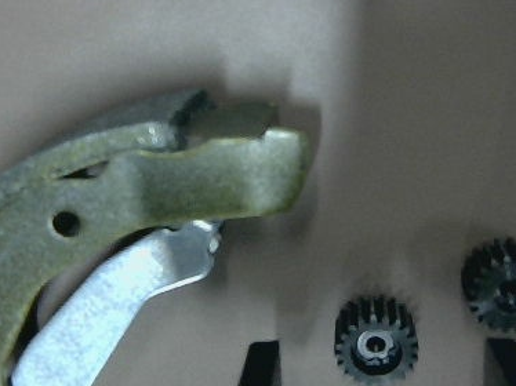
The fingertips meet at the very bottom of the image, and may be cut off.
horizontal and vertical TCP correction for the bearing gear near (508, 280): right 3.2 cm, up 2.3 cm
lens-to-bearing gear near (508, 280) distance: 16.1 cm
